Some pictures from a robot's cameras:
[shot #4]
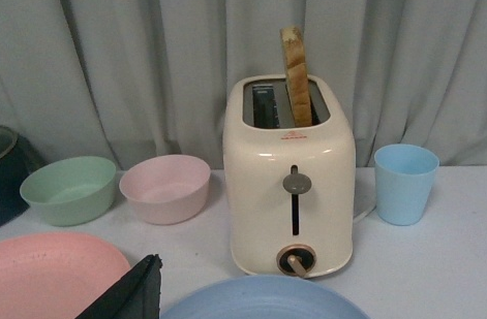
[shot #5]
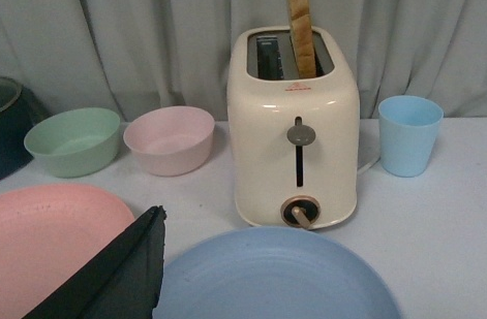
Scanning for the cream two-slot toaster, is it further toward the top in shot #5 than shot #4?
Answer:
yes
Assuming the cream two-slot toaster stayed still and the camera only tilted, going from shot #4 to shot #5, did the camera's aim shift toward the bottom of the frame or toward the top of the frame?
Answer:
toward the bottom of the frame
